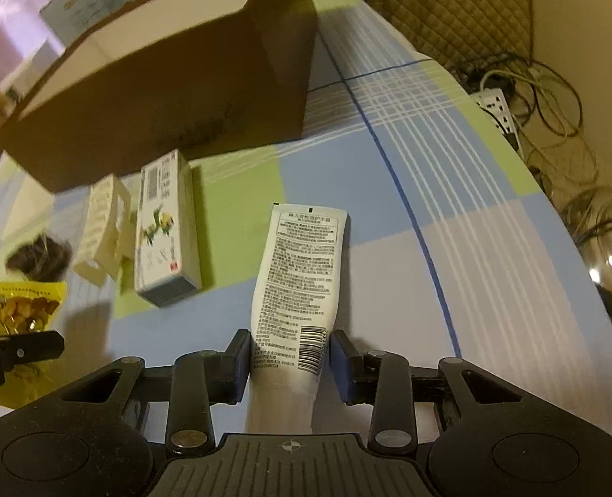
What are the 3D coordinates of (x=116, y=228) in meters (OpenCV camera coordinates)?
(-0.144, -0.016, 0.238)

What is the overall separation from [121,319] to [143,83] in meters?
0.179

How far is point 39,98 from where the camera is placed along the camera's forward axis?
32.5cm

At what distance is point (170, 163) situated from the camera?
264 millimetres

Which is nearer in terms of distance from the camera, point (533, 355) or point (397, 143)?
point (533, 355)

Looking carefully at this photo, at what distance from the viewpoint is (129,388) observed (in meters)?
0.071

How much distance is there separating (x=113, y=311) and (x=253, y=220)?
5.13 inches

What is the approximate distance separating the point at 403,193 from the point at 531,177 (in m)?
0.092

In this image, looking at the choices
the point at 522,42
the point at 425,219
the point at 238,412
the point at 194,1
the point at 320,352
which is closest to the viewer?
the point at 320,352

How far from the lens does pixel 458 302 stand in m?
0.172

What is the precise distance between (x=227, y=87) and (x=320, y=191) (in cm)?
10.1

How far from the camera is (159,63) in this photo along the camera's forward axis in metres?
0.204

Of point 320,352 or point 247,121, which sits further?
point 247,121

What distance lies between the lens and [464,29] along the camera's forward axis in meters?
0.602

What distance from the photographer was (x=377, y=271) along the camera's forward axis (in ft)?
0.642

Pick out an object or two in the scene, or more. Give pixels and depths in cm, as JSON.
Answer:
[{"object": "white tube", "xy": [296, 268], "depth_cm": 16.4}, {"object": "white plastic insert", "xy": [103, 226], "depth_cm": 22.4}, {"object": "open brown cardboard box", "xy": [161, 110], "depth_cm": 24.6}, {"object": "power strip", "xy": [497, 105], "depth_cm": 53.5}]

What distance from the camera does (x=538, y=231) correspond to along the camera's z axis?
175 mm

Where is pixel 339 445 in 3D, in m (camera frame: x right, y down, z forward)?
(0.006, 0.036, 0.056)
